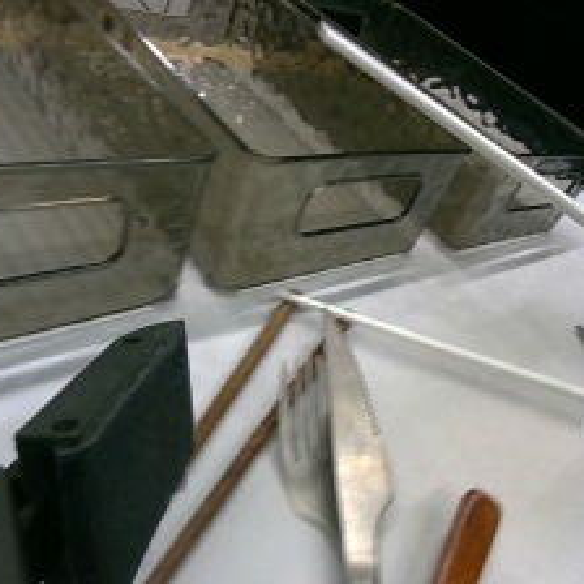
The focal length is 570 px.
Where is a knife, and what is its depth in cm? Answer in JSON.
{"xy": [363, 488], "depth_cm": 20.7}
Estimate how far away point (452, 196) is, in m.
0.37
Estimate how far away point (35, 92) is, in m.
0.32
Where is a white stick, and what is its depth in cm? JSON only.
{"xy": [303, 301], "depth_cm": 28.4}
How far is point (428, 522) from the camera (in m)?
0.22
